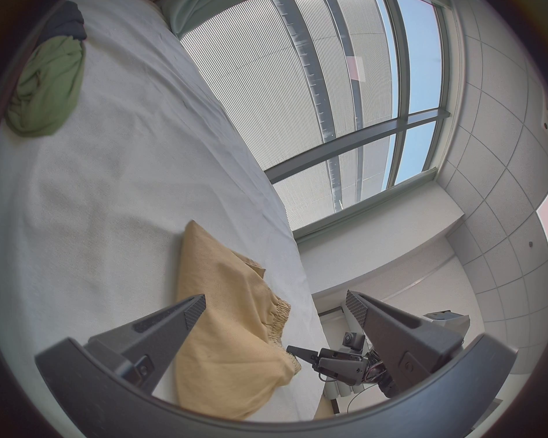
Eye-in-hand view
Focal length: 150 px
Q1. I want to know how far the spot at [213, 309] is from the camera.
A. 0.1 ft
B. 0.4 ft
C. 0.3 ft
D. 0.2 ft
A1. B.

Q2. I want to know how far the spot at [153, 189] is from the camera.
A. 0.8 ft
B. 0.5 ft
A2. B.

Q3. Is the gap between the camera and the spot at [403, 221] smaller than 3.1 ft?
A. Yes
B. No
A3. B.

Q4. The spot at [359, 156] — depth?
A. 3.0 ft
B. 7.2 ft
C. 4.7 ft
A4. C.

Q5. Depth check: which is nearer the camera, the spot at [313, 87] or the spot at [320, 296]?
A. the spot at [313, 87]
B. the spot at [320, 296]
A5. A.

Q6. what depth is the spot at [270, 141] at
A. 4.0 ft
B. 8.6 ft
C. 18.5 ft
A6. A.

